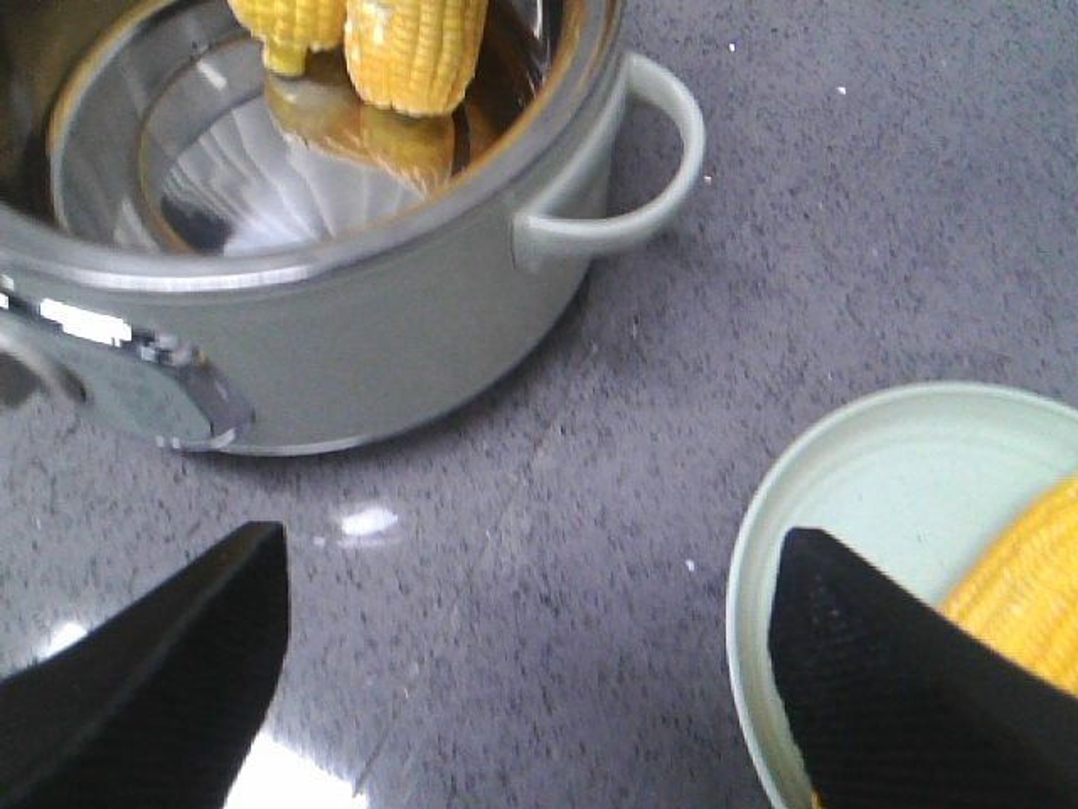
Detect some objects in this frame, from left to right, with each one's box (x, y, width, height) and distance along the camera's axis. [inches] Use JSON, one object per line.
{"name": "gray metal pot", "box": [0, 0, 704, 455], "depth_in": 8.4}
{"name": "yellow corn cob", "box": [345, 0, 142, 116], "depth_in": 11.6}
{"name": "light green plate", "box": [726, 383, 352, 426], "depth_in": 12.9}
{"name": "yellow corn cob", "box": [942, 475, 136, 221], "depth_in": 11.0}

